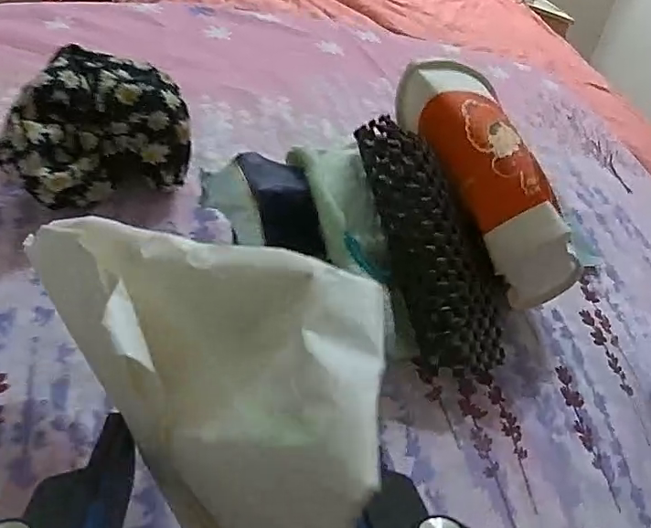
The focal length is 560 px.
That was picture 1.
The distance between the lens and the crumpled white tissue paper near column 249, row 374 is 4in.
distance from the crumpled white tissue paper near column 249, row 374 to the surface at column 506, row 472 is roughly 4in
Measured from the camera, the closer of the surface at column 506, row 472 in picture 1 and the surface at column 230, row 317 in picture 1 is the surface at column 230, row 317 in picture 1.
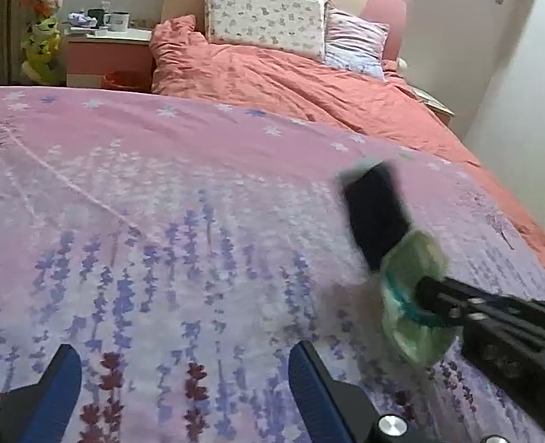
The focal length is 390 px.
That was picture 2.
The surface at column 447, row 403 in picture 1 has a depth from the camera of 7in.
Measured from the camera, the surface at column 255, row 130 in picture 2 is 15in away.
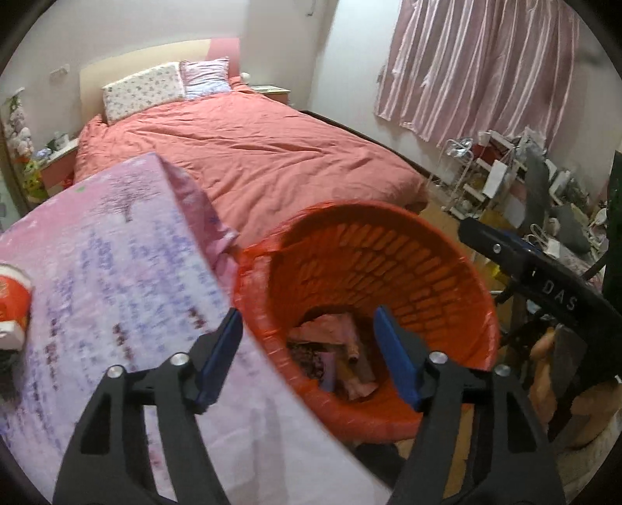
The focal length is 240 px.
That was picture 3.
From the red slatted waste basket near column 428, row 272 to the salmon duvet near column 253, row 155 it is 31in.
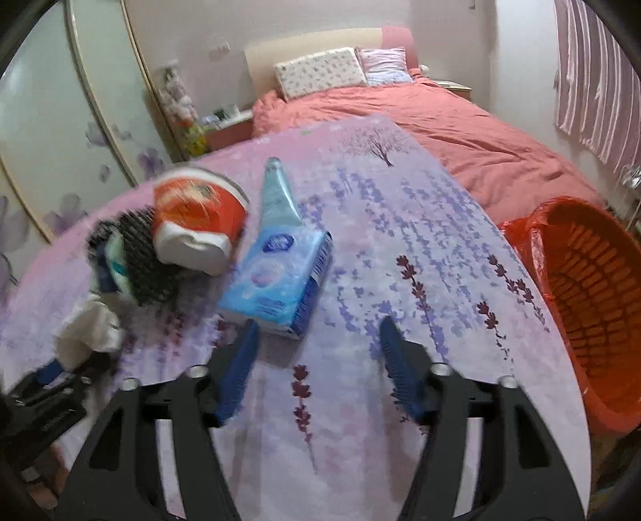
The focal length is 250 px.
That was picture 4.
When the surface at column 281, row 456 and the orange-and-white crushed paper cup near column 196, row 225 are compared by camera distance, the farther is the orange-and-white crushed paper cup near column 196, row 225.
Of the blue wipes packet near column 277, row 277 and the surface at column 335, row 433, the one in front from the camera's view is the surface at column 335, row 433.
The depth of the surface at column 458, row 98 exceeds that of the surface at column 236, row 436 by 44in.
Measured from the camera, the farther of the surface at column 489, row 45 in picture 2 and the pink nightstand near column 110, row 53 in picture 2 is the surface at column 489, row 45 in picture 2.
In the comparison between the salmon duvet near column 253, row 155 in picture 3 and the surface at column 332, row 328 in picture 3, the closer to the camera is the surface at column 332, row 328 in picture 3.
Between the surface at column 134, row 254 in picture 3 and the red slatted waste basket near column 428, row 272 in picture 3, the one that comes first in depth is the surface at column 134, row 254 in picture 3.
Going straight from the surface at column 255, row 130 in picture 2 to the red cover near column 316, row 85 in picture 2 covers 55in.
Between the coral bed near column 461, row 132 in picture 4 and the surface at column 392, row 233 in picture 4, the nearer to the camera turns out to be the surface at column 392, row 233 in picture 4.
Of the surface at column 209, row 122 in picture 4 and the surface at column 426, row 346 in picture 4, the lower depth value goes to the surface at column 426, row 346 in picture 4.
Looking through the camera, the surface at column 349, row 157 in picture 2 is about 16in away.
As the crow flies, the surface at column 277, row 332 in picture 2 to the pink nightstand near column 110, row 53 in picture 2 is 73in.
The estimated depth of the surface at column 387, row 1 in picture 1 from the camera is 57in.
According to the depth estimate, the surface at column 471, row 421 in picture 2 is 7in from the camera.
